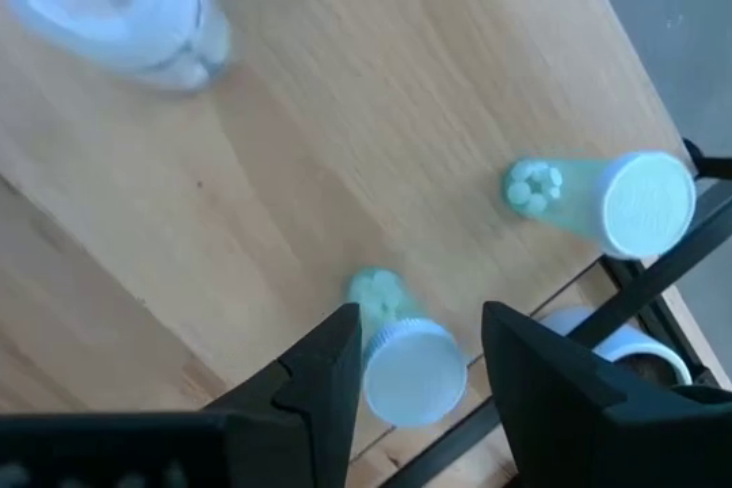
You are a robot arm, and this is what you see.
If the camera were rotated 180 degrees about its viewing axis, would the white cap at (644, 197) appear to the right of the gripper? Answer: No.
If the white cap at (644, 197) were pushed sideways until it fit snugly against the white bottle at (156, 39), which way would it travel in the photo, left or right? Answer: Left.
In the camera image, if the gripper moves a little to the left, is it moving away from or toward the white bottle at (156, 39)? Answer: Toward.
